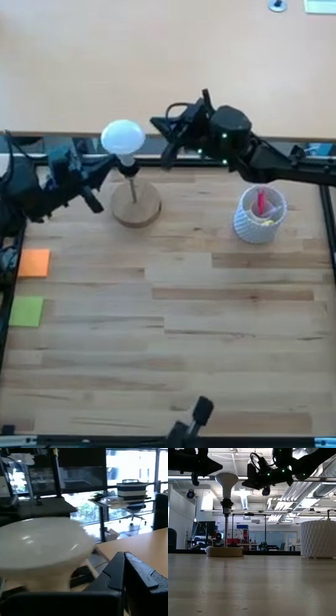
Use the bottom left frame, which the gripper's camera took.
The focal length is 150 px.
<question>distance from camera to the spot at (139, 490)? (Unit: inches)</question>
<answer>~77.8 inches</answer>
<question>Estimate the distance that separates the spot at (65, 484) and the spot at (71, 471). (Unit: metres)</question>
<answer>~0.274 metres</answer>
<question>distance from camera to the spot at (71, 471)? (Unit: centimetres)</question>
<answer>~310.9 centimetres</answer>
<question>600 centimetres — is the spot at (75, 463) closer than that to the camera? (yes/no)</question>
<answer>yes</answer>
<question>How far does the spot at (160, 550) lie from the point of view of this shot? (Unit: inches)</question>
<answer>~27.7 inches</answer>
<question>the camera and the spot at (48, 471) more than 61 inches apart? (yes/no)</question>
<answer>yes</answer>
